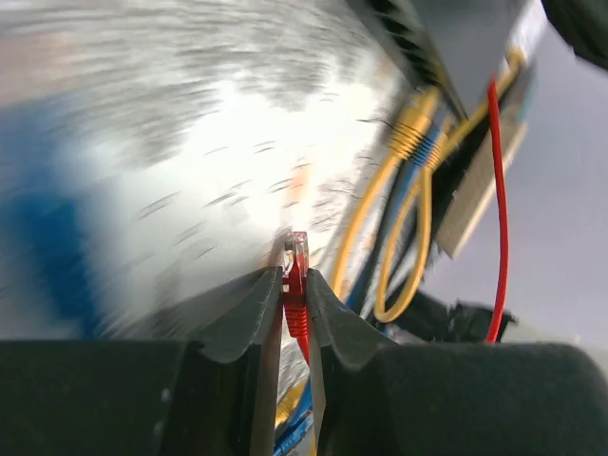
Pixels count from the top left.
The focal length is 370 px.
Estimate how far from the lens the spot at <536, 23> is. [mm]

413 millimetres

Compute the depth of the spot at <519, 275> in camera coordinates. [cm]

70.2 centimetres

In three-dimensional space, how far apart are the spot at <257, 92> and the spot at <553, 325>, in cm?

80.4 centimetres

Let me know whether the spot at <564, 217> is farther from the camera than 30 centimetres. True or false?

True

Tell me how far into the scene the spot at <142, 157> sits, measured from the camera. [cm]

7.7 centimetres

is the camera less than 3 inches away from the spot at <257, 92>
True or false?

False

